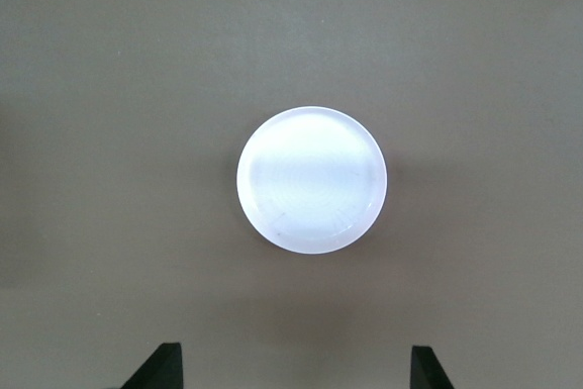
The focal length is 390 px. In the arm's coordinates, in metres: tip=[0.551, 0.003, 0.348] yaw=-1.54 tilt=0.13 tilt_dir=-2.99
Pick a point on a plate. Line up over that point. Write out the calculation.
Plate: pixel (310, 166)
Where the gripper would land: (309, 193)
Offset right in the image ~ 0.002 m
Offset up in the image ~ 0.035 m
Image right, in the arm's axes = (cos(yaw), sin(yaw)) = (cos(-1.54), sin(-1.54)) = (0.031, -1.000)
Image up, in the arm's axes = (-sin(yaw), cos(yaw)) = (1.000, 0.031)
Move = offset right * image right + offset up * image up = 0.002 * (0.031, -1.000) + 0.035 * (1.000, 0.031) = (0.035, -0.001) m
Target = tip + move = (0.551, 0.003) + (0.035, -0.001) = (0.586, 0.002) m
Length of the move = sqrt(0.035**2 + (-0.001)**2) = 0.035 m
Lined up before moving (within 0.02 m)? 0.035 >= 0.02, so no
